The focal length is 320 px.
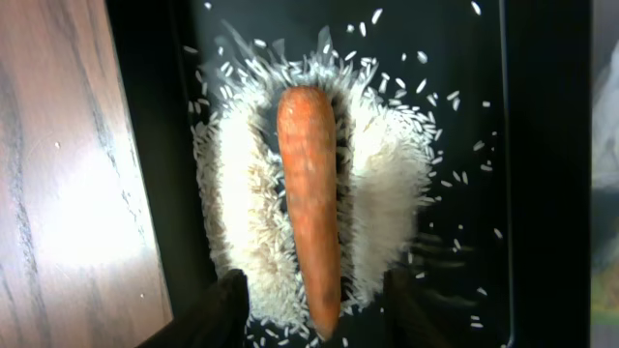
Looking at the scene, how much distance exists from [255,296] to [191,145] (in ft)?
0.31

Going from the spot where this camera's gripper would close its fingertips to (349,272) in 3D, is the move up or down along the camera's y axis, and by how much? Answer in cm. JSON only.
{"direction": "down", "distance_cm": 2.3}

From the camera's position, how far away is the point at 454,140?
0.557ft

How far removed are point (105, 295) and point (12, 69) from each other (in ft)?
0.44

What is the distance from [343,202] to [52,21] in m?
0.18

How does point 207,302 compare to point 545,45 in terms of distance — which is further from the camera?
point 545,45

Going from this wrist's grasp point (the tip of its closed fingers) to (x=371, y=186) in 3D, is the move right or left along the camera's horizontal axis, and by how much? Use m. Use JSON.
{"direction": "right", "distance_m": 0.034}

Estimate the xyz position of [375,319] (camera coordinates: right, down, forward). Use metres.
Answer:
(0.038, 0.086, 0.186)

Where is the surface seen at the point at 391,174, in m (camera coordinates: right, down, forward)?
(0.044, 0.000, 0.173)

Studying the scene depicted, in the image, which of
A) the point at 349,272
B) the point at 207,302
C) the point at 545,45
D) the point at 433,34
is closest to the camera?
the point at 207,302

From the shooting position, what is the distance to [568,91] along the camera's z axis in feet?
0.43

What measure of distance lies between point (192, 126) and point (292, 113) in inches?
2.34

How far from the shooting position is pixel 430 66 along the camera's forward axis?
0.16 m

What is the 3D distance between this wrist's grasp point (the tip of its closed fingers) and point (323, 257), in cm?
7.1

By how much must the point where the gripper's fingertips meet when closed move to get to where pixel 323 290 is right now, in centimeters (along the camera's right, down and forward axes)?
(0.7, 2.9, 7.4)

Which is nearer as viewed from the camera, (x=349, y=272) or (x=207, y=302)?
(x=207, y=302)

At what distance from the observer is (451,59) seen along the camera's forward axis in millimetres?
163

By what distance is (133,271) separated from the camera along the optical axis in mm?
184

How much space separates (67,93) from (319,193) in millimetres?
147

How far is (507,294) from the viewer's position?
18.3 cm

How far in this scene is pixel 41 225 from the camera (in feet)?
0.59

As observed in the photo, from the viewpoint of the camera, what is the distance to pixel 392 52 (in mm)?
162

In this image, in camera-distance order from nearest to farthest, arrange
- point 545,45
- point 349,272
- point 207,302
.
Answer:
1. point 207,302
2. point 545,45
3. point 349,272

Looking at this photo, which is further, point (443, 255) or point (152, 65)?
point (443, 255)

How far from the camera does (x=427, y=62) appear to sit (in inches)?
6.44

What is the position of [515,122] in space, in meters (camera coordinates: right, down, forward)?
(0.106, -0.027, 0.163)

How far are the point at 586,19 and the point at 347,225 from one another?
13.7 cm
